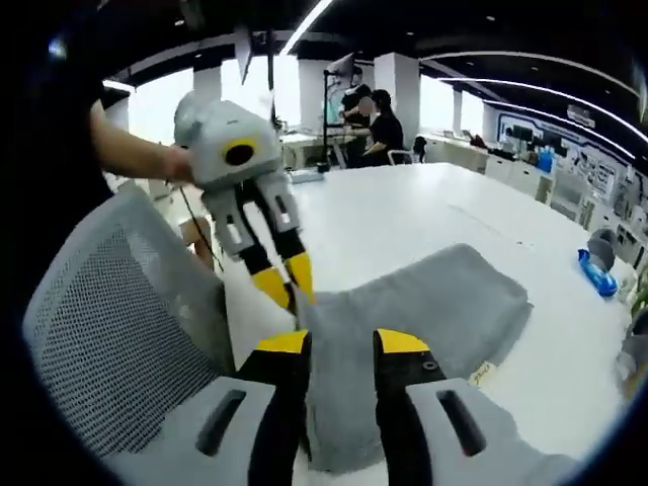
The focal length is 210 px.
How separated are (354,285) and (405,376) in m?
0.228

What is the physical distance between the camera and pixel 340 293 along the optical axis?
27.7 centimetres

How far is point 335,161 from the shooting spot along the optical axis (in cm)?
246.5

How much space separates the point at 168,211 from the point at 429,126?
5746 mm

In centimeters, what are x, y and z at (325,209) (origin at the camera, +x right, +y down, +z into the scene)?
(-2.4, -6.5, 51.3)

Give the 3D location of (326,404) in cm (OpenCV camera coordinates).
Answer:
(-0.8, 15.4, 15.1)

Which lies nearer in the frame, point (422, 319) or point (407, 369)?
point (407, 369)

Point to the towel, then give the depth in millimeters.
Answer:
(446,304), 250 millimeters

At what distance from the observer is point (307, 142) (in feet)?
6.918

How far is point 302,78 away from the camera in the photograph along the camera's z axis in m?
3.610

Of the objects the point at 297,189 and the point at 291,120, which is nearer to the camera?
the point at 297,189

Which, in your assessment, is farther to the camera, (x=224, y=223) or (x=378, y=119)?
(x=378, y=119)

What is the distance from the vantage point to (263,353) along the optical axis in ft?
0.251

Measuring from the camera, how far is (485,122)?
4909 millimetres

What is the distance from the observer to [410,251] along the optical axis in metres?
0.359

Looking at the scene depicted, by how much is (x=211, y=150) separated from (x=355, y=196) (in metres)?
0.484

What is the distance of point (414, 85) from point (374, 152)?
3.020 metres

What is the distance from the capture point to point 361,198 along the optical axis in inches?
22.48
